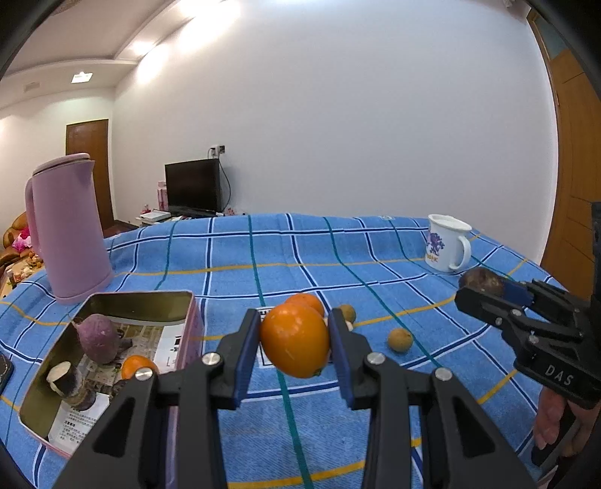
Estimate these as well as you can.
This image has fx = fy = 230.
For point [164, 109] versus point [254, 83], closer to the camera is point [254, 83].
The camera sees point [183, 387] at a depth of 2.4 inches.
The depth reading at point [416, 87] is 36.5 inches.
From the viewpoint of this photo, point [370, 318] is 10.5 inches away.
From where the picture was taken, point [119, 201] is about 121.3 inches away.
